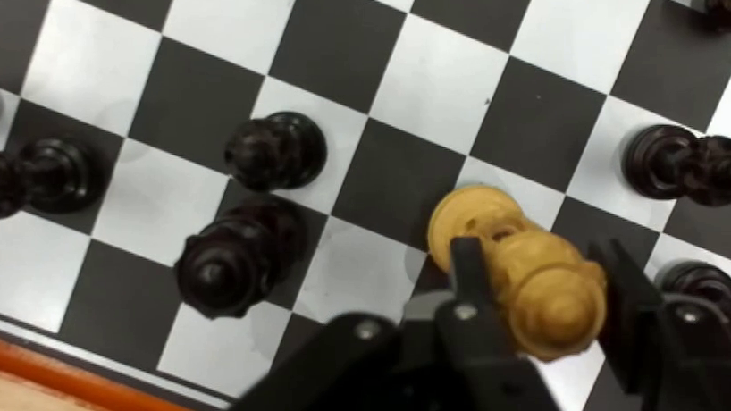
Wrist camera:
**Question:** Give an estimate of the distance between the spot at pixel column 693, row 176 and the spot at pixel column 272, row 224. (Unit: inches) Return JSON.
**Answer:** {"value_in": 5.3}

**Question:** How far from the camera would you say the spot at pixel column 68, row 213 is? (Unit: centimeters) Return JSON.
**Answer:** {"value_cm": 25.1}

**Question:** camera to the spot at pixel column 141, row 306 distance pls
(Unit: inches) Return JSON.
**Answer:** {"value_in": 10.2}

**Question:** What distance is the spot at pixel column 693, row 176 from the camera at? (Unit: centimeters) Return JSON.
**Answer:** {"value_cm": 19.2}

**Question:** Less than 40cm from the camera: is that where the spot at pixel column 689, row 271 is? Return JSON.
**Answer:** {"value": true}

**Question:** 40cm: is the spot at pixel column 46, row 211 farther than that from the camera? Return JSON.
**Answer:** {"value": false}

